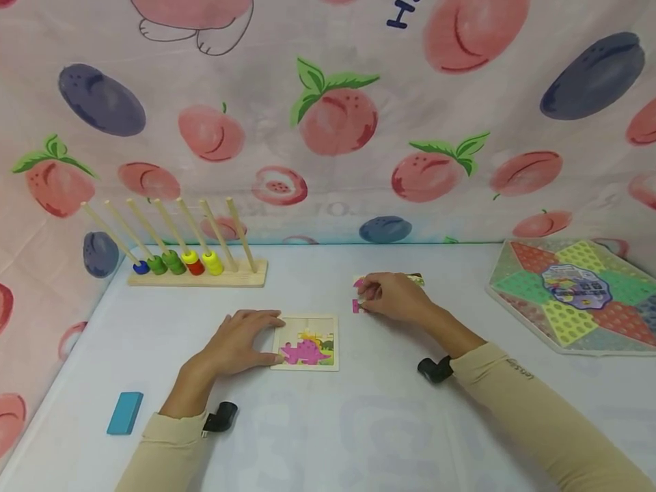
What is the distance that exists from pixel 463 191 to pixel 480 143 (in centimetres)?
11.6

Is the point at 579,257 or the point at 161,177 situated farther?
the point at 579,257

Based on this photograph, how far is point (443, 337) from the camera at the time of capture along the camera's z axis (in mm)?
467

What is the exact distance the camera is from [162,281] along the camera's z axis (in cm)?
63.8

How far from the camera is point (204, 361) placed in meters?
0.435

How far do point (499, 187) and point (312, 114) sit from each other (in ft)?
1.109

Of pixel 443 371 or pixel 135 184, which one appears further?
pixel 135 184

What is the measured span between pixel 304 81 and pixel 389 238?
0.381 m

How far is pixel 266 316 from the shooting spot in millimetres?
542

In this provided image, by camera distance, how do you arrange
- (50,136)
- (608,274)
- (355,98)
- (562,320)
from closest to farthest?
1. (355,98)
2. (50,136)
3. (562,320)
4. (608,274)

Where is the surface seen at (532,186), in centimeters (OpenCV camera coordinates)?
(33.7, -10.8, 56.6)

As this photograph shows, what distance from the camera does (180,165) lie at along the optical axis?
19.91 inches

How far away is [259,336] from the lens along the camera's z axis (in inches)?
22.05

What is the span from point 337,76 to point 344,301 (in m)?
0.399

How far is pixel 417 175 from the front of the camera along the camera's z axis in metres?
0.524

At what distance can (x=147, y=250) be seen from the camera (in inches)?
23.98

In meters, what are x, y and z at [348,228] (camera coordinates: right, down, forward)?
(0.040, -0.039, 0.659)

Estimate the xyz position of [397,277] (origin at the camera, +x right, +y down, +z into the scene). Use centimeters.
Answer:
(11.2, 5.7, 54.2)

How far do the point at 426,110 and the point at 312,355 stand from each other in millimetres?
434

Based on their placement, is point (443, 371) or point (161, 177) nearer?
point (443, 371)

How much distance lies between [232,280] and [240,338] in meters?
0.182

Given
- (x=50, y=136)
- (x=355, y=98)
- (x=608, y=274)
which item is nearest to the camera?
(x=355, y=98)

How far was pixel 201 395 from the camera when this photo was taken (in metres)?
0.413
